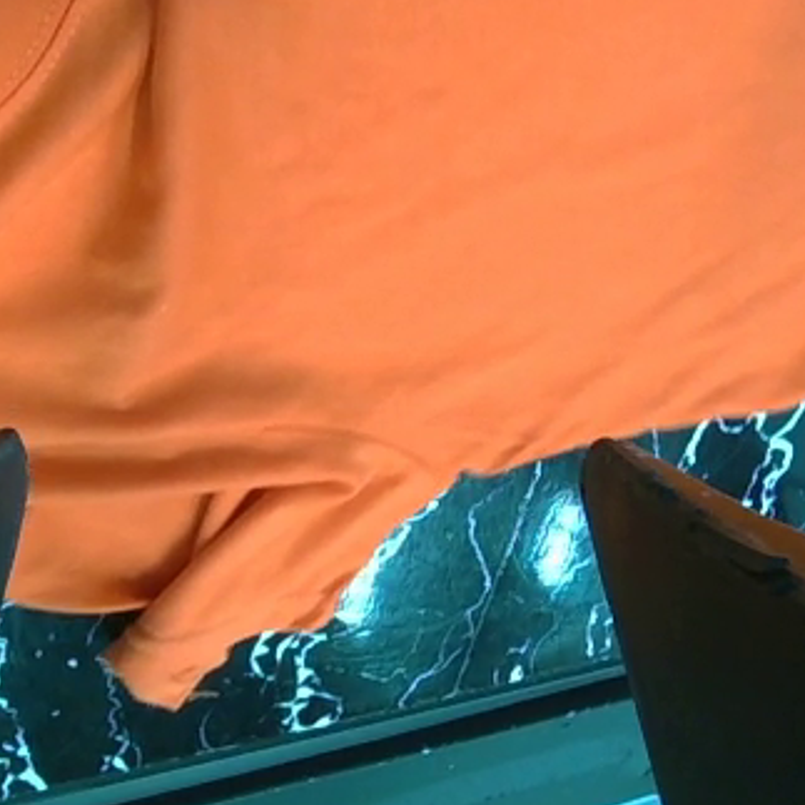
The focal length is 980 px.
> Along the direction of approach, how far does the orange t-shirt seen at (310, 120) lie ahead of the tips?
0.127 meters
